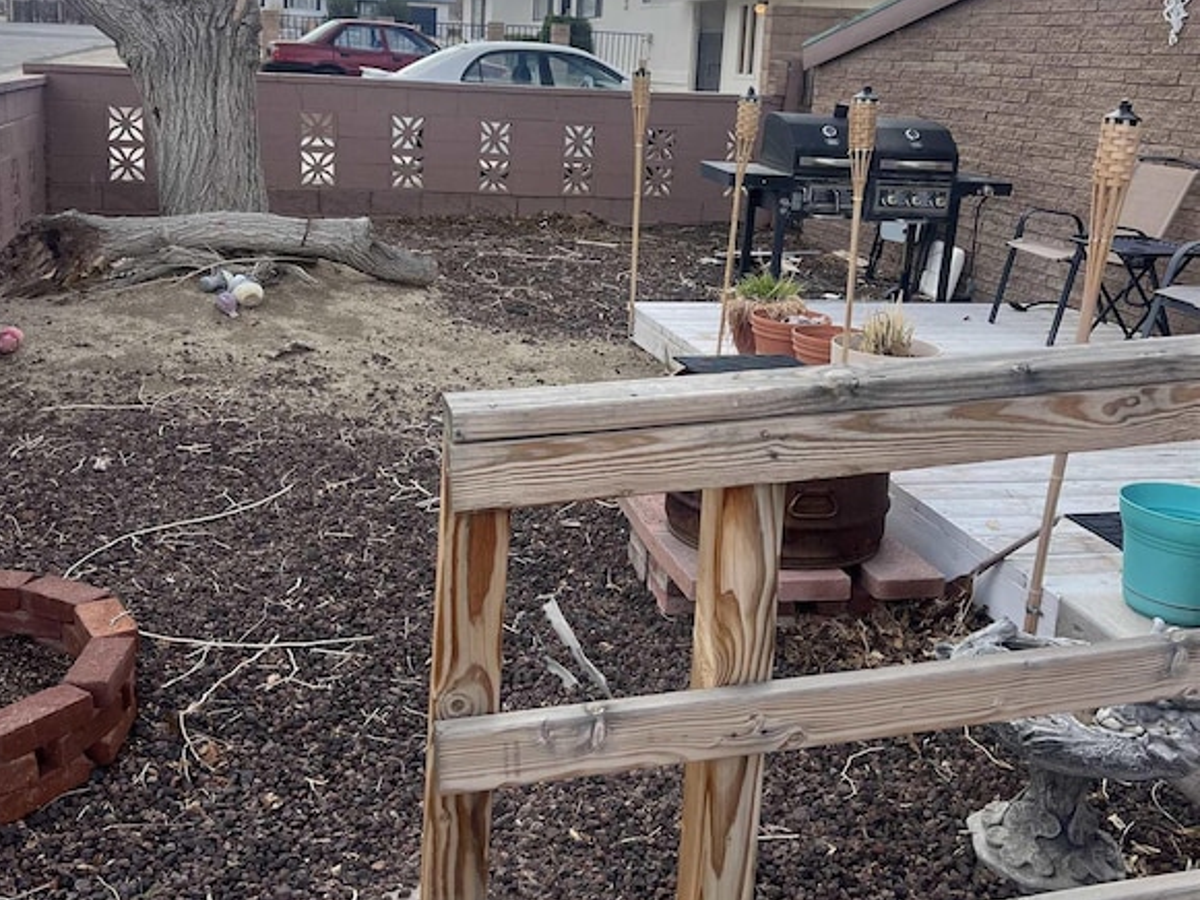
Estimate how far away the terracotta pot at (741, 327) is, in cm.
517.6
